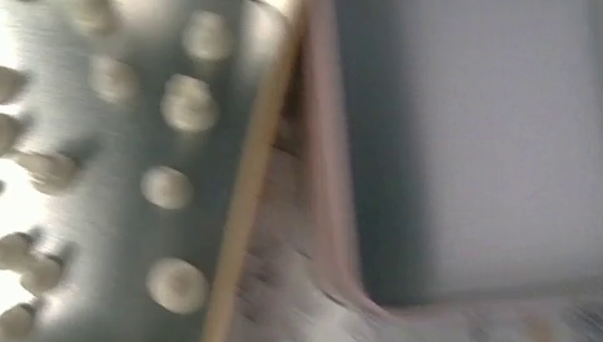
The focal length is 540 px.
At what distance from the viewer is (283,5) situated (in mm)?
191

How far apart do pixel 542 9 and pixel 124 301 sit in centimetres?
22.6

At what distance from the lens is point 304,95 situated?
7.96 inches

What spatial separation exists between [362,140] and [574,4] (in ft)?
0.391

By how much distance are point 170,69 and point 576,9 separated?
0.186 meters

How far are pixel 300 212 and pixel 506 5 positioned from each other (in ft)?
0.439

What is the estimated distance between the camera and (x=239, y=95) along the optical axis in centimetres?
22.7

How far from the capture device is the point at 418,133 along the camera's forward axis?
9.65 inches

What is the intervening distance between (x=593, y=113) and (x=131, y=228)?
211mm

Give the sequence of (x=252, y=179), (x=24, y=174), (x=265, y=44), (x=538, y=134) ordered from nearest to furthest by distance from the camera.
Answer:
1. (x=252, y=179)
2. (x=24, y=174)
3. (x=265, y=44)
4. (x=538, y=134)

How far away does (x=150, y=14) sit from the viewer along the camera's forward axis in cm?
22.7

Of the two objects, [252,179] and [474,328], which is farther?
[474,328]

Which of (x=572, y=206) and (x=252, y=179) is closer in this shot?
(x=252, y=179)

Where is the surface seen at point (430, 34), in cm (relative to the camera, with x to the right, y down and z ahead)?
(5.6, -6.0, 25.5)

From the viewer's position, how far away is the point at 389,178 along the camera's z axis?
0.783 feet

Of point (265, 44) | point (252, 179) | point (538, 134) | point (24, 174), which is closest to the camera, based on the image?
point (252, 179)

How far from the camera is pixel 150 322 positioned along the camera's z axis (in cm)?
20.5

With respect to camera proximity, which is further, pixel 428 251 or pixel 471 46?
pixel 471 46

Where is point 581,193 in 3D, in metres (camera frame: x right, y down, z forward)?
(0.122, 0.011, 0.253)

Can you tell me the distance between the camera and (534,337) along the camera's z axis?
0.238m

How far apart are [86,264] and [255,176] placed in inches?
3.35

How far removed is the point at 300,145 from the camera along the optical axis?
0.232 meters

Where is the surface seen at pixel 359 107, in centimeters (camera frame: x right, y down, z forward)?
(2.4, -2.7, 24.3)
